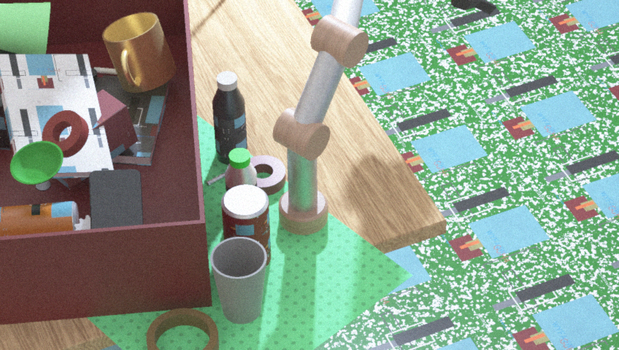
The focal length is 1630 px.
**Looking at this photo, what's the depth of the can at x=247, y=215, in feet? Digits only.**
7.4

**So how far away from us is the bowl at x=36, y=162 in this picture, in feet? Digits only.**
7.6

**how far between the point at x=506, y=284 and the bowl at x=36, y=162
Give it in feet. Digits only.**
3.8

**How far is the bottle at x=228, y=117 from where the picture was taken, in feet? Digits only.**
7.9

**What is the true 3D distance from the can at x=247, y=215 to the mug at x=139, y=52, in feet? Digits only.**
1.3

